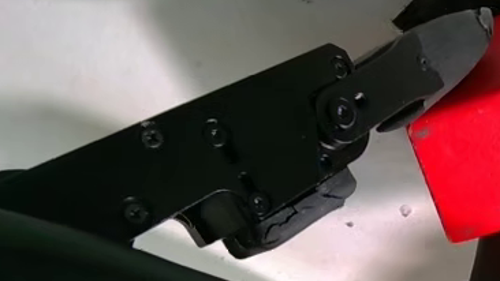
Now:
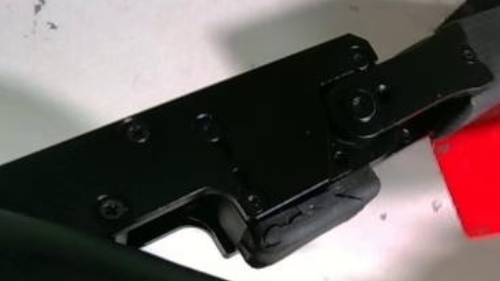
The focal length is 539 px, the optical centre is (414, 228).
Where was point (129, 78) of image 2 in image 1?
[66, 78]
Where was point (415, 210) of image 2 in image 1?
[383, 217]
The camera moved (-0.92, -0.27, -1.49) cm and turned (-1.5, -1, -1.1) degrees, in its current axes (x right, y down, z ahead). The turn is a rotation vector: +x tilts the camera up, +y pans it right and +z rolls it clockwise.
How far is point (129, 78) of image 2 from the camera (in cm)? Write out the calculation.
Match in image 1: (66, 78)
Lens distortion: small
Corrected for the turn = (66, 78) rotated by (1.5, 1, 1.1) degrees = (80, 58)
Shift in x = 80 − 129 = -49 px
Pixels from centre = 80 − 414 = -334 px
Depth = (focal length × move right − pixels from centre × move ahead) / shift = (539 × (-0.92) − (-334) × (-1.49)) / (-49) = (-495.88 − 497.66) / (-49) = -993.54 / (-49) = 20.3 cm
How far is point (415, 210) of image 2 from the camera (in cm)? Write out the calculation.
Match in image 1: (383, 217)
Lens distortion: small
Corrected for the turn = (383, 217) rotated by (1.5, 1, 1.1) degrees = (393, 202)
Shift in x = 393 − 415 = -22 px
Pixels from centre = 393 − 414 = -21 px
Depth = (focal length × move right − pixels from centre × move ahead) / shift = (539 × (-0.92) − (-21) × (-1.49)) / (-22) = (-495.88 − 31.29) / (-22) = -527.17 / (-22) = 24.0 cm
